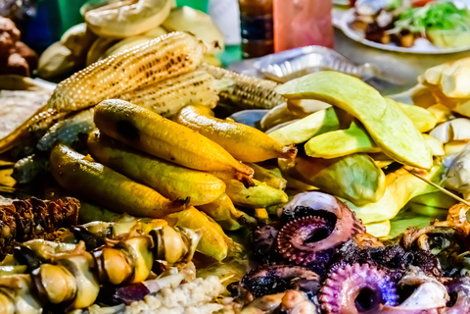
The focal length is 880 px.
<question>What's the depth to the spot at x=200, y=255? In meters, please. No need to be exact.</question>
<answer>The camera is 0.83 m from the spot at x=200, y=255.</answer>
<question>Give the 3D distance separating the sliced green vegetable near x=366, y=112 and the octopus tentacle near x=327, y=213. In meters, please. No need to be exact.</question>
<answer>It's about 0.12 m.</answer>
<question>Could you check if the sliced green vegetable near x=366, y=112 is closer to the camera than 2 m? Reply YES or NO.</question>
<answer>YES</answer>
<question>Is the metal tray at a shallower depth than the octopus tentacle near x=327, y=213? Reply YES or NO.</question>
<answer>NO</answer>
